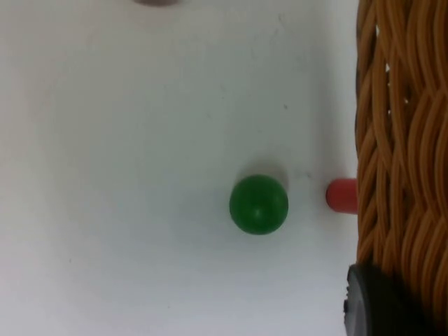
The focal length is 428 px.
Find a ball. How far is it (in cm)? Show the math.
Location: (259, 203)
Edge pixels: (258, 174), (258, 234)
Size in the image = 234 - 174 = 60 px
Physical size ≈ 4.3 cm
Depth = focal length × physical size / size in the image = 428 × 4.3 / 60 = 30.7 cm
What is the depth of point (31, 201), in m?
0.291
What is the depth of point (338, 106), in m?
0.366
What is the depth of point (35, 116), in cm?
29.4
